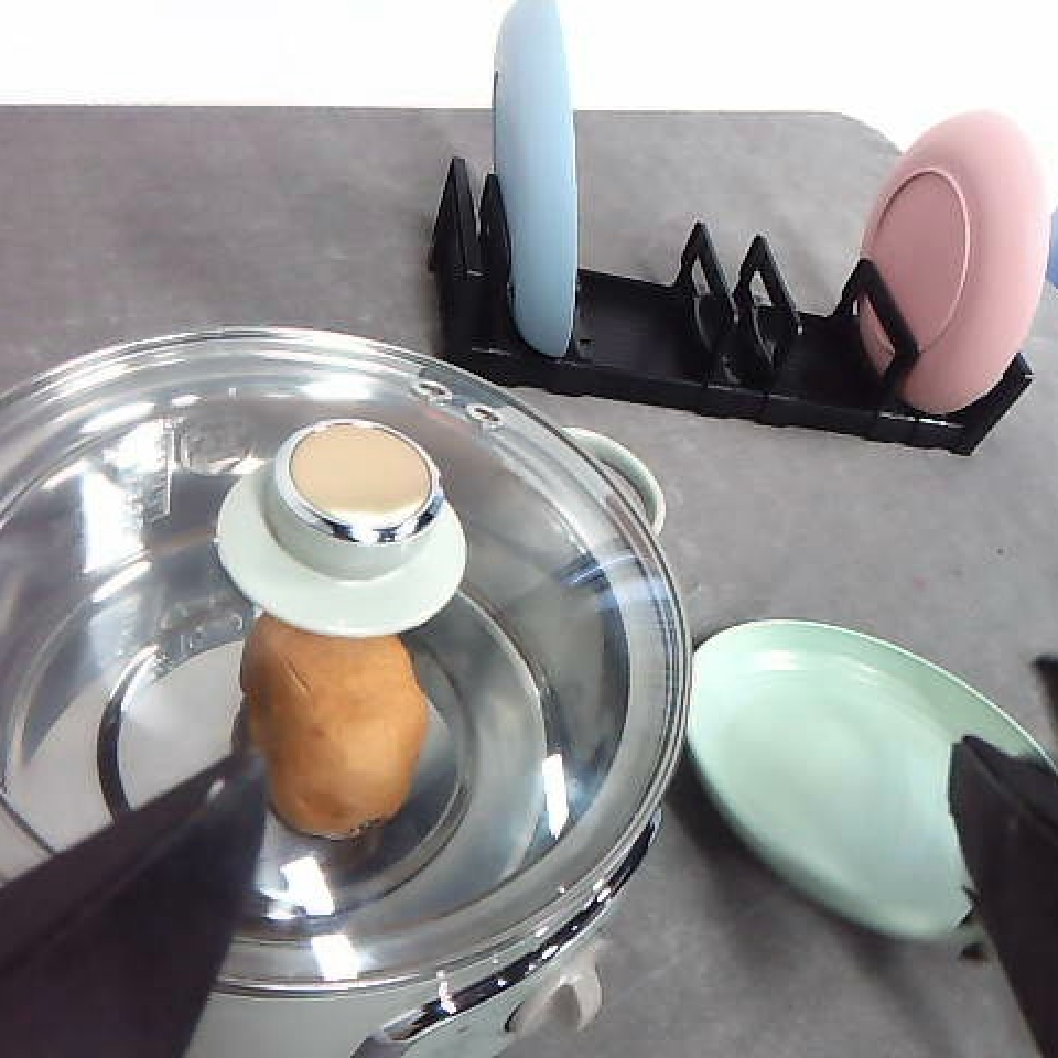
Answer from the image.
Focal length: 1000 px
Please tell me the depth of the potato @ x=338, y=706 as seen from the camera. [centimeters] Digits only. 33.7
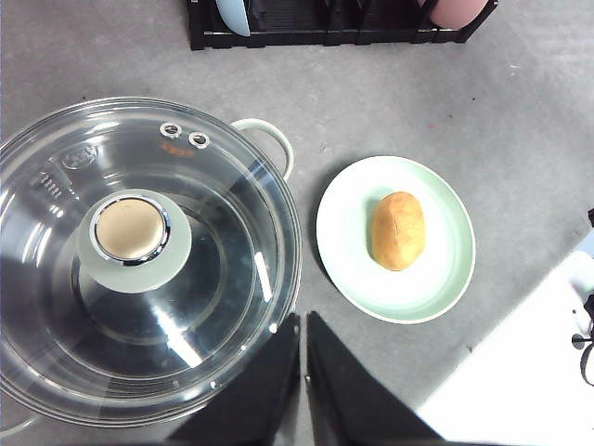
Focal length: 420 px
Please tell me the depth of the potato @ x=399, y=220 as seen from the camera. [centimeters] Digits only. 47.2
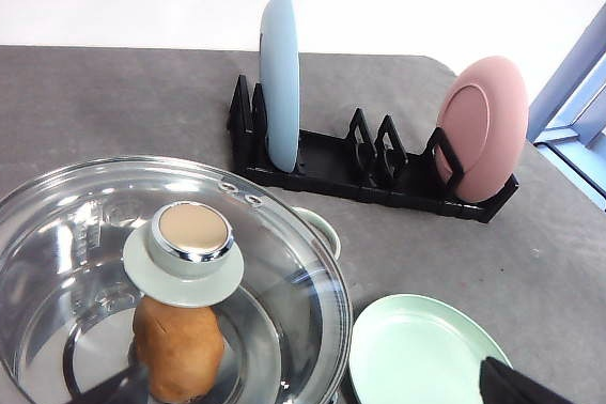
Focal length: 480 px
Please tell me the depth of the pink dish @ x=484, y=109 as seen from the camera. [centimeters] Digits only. 64.5
